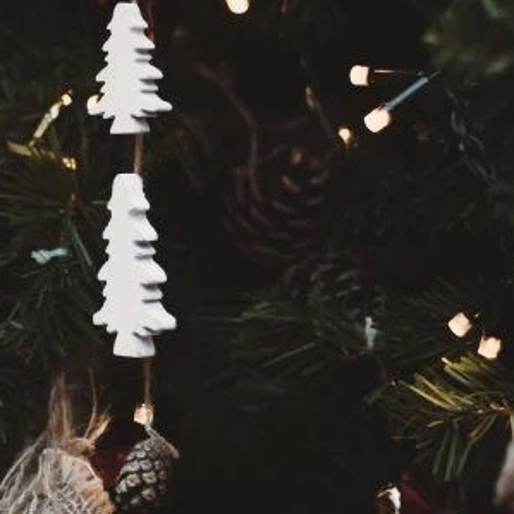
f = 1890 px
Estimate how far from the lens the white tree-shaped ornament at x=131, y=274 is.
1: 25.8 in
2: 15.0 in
1

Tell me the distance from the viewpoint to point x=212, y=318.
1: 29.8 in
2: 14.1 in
1

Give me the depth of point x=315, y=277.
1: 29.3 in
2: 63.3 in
1

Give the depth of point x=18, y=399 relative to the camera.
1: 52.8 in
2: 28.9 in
2

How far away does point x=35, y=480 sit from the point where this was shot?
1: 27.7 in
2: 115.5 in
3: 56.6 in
1

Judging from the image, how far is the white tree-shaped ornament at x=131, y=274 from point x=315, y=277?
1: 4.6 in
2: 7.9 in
1

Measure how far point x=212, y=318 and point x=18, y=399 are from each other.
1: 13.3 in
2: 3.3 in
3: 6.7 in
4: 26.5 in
2

